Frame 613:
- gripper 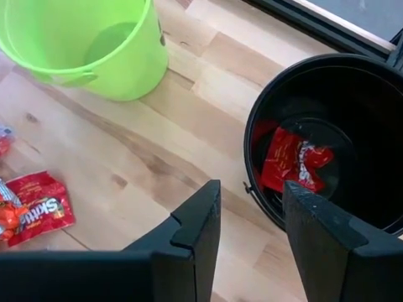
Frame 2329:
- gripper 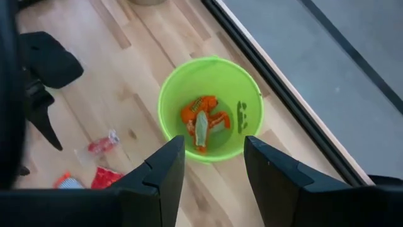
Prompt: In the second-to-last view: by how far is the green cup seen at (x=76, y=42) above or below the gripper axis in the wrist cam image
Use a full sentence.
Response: The gripper's vertical error to the green cup seen at (x=76, y=42), expressed in its own frame, is 6.2 cm up.

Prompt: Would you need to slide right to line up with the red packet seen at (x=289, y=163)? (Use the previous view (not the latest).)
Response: Yep

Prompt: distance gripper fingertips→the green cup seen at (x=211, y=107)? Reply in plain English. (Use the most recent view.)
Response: Straight-line range from the fingertips to the green cup seen at (x=211, y=107): 27.7 cm.

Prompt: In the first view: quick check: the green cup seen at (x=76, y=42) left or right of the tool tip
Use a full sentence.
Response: With respect to the fingers, the green cup seen at (x=76, y=42) is located on the left.

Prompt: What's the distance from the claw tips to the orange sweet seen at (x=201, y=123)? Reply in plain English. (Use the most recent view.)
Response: Straight-line range from the fingertips to the orange sweet seen at (x=201, y=123): 24.6 cm.

